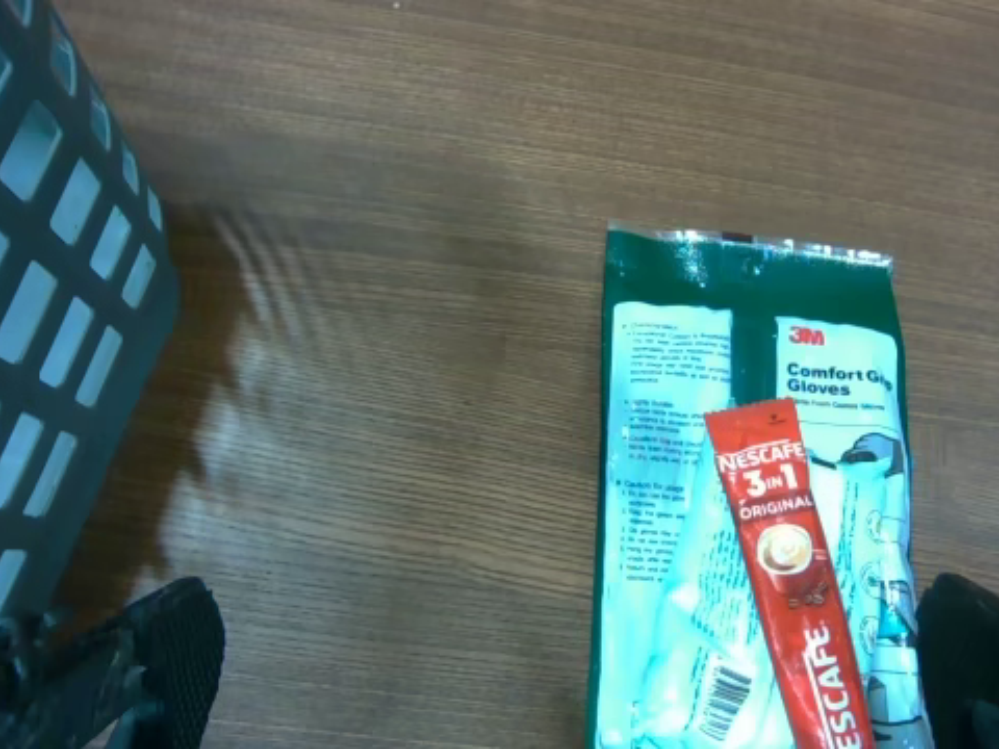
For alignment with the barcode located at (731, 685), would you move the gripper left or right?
Right
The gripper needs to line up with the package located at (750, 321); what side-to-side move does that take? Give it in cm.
Right by 7.6 centimetres
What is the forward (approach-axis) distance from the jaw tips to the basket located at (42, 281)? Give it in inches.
About 4.0 inches
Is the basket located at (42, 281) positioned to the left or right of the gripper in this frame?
Left
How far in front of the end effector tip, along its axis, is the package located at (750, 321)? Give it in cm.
About 20.2 centimetres
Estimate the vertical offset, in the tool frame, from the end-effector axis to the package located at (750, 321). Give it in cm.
Down by 3.5 centimetres
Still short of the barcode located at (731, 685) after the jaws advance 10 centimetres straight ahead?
No
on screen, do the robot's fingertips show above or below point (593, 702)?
Above
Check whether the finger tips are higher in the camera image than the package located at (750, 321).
No
